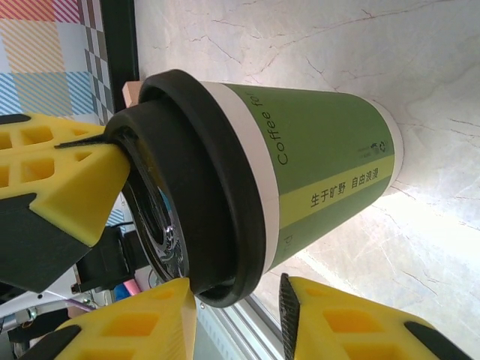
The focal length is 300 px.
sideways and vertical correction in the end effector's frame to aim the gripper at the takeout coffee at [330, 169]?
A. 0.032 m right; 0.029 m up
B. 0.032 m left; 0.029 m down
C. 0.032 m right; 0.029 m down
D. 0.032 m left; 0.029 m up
A

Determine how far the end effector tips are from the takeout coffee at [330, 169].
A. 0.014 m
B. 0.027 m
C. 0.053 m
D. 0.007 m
C

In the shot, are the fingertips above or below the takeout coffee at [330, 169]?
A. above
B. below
B

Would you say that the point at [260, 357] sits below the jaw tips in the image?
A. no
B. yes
B

